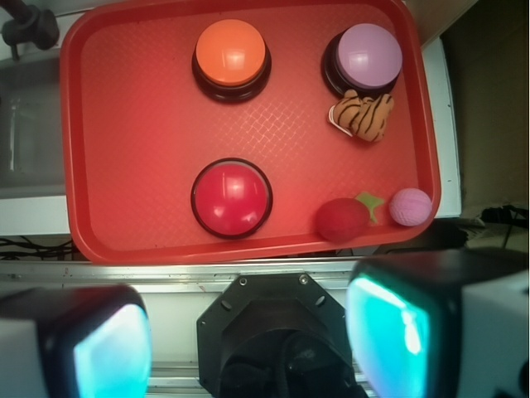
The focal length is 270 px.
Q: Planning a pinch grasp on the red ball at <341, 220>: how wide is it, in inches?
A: ~2.2 inches
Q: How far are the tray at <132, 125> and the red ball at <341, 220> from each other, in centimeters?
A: ~25.3 centimeters
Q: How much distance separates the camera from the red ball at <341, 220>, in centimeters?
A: ~27.2 centimeters
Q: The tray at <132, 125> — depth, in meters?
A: ~0.310 meters
